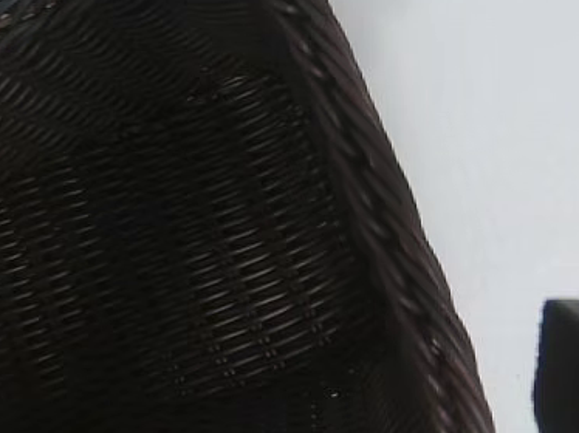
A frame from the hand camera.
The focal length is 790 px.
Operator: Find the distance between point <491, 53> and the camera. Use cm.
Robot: That's 30.0 cm.
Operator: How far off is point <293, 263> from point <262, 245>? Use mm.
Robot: Estimated: 14 mm.
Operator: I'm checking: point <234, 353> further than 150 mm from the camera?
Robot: Yes
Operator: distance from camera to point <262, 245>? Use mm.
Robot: Maybe 299 mm.
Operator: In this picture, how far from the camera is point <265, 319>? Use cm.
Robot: 29.8 cm from the camera.
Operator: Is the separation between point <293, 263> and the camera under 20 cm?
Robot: No
